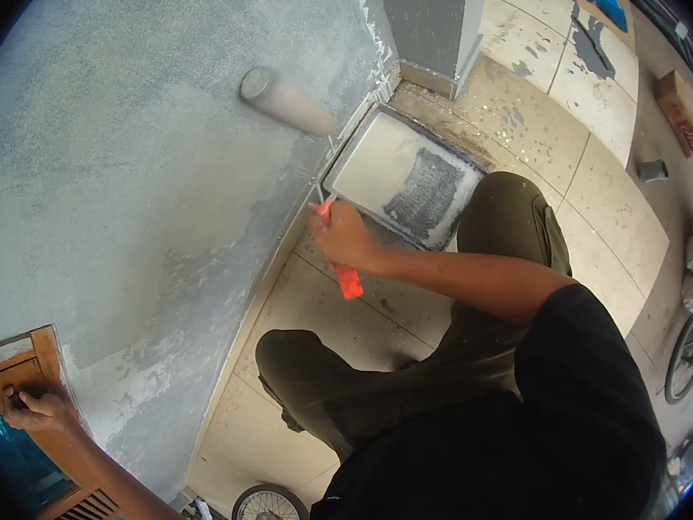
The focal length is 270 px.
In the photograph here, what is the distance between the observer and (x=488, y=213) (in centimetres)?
34.9

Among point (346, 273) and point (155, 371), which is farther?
point (155, 371)

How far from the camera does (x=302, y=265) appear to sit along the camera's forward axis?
79.2 centimetres

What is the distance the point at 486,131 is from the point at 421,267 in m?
0.547

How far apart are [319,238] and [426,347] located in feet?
1.807

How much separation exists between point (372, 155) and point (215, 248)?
459mm

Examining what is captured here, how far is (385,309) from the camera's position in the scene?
751 mm

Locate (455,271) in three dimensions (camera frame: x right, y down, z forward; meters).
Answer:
(0.128, 0.014, 0.296)

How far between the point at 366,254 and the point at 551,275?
23.6cm

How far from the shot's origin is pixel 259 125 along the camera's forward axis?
0.366 metres

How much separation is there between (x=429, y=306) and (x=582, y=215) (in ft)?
1.824

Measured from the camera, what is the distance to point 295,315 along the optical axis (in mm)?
828

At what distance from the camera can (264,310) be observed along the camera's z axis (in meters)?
0.857

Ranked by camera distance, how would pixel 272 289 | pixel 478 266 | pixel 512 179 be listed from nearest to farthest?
1. pixel 478 266
2. pixel 512 179
3. pixel 272 289

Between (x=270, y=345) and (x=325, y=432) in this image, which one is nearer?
(x=325, y=432)

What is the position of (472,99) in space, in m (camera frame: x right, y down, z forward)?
(0.355, -0.454, 0.592)

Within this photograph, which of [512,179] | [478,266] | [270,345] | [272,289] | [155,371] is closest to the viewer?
[478,266]

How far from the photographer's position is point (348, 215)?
1.186 ft

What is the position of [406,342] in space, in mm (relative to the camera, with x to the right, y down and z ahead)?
(179, 247, 754)

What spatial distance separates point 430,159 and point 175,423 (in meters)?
1.206

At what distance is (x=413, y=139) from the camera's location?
2.088 feet

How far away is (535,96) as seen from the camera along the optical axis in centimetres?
53.1

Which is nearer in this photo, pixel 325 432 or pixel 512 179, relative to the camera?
pixel 512 179
